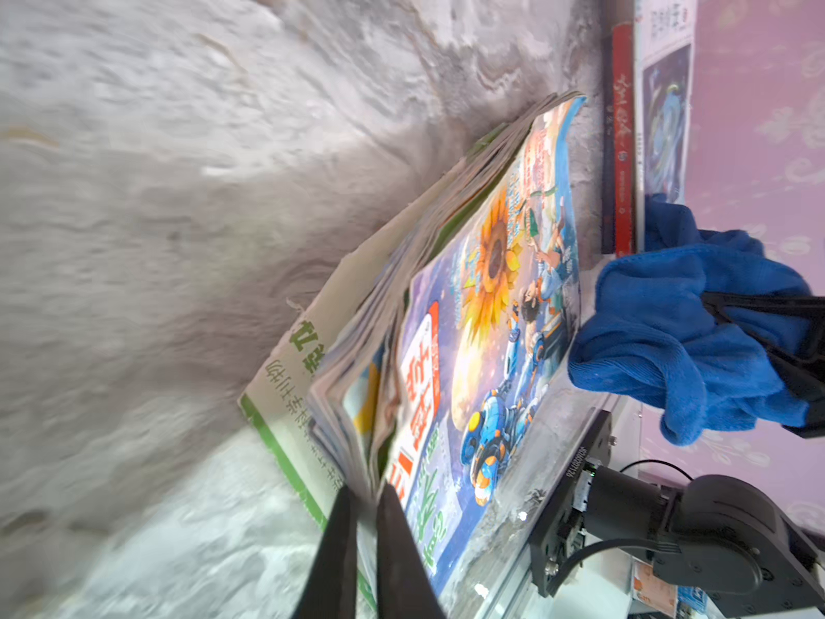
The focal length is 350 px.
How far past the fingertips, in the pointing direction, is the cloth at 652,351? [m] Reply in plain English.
The approach-axis offset between the TCP and the cloth at 652,351 is 0.121 metres.
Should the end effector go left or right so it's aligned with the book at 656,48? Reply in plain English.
The side of the gripper that the book at 656,48 is on is the right.
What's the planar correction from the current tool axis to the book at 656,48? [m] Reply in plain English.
The alignment correction needed for the book at 656,48 in the gripper's frame is 0.253 metres to the right and 0.139 metres up.
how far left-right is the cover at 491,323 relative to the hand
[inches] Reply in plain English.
To be in line with the cover at 491,323, the fingertips should slide 2.3 inches to the right.
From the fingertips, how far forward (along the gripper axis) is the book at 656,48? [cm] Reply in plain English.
The gripper's remaining advance to be level with the book at 656,48 is 30.4 centimetres.
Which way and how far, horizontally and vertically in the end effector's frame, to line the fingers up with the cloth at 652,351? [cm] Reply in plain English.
The sideways and vertical offset from the gripper's axis to the cloth at 652,351 is 18.0 centimetres to the right and 3.6 centimetres down.
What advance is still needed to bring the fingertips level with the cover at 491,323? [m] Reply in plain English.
Along the gripper's pointing direction, the cover at 491,323 lies ahead of the fingertips by 0.081 metres.
